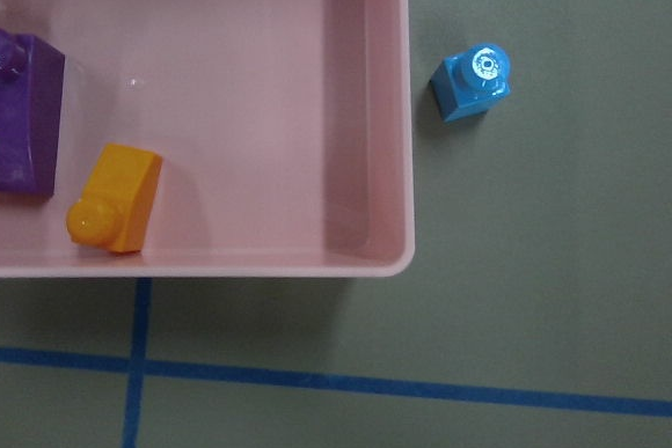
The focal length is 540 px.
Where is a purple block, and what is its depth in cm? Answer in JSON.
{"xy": [21, 68], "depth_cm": 31.3}
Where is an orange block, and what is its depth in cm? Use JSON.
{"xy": [109, 219], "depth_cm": 29.5}
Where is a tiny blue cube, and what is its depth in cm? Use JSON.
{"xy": [469, 81], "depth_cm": 29.8}
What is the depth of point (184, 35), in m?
0.36
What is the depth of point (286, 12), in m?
0.35
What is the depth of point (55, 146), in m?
0.35
